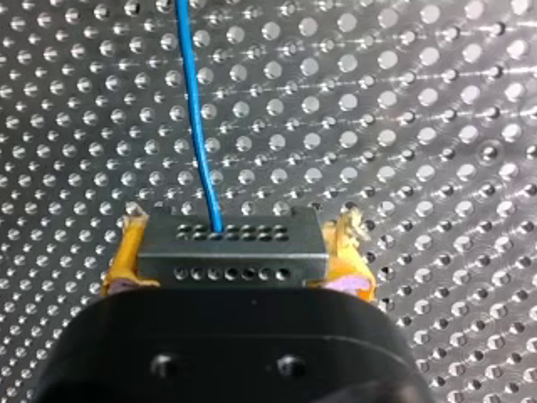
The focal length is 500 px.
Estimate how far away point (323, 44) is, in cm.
26.6
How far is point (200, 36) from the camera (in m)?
0.283
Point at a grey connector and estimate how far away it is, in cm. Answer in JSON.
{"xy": [229, 240], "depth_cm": 12.1}
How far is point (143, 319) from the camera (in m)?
0.080
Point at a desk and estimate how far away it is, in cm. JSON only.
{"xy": [465, 126], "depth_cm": 25.8}
